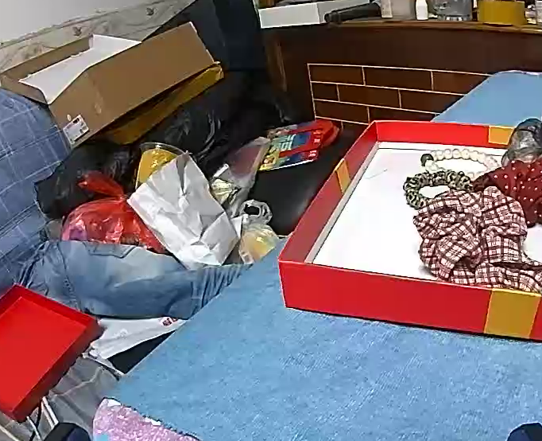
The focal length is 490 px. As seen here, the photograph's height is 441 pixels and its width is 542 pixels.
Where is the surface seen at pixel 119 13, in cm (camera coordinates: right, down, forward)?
(-51.2, -70.8, 149.8)

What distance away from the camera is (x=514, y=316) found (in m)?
0.217

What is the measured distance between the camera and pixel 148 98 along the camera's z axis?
1.020 meters

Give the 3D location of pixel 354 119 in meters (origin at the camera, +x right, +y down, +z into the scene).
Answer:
(0.219, -0.276, 1.286)

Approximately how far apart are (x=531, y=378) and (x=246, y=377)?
0.141m

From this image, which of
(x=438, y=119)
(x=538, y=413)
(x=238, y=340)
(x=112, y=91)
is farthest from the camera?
(x=112, y=91)

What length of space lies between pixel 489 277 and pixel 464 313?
0.025 meters

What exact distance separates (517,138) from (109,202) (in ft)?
2.606

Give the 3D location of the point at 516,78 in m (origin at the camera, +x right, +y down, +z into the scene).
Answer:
(0.418, -0.259, 0.748)

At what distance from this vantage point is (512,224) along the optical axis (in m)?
0.265

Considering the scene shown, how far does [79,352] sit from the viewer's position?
2.594 ft

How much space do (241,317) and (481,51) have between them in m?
0.919

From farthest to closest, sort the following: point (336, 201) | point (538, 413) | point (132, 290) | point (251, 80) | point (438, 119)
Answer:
1. point (251, 80)
2. point (132, 290)
3. point (438, 119)
4. point (336, 201)
5. point (538, 413)

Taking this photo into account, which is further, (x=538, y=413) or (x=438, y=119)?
(x=438, y=119)

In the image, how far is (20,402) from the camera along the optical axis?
674 millimetres

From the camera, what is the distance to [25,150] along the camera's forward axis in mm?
1074

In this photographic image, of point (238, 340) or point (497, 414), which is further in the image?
point (238, 340)

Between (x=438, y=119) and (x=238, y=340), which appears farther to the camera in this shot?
(x=438, y=119)

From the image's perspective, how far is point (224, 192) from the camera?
1098 millimetres

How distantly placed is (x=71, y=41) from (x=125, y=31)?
0.205 m

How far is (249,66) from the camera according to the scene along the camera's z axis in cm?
138.4

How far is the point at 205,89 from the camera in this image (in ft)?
3.770

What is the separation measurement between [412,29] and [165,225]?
701 mm
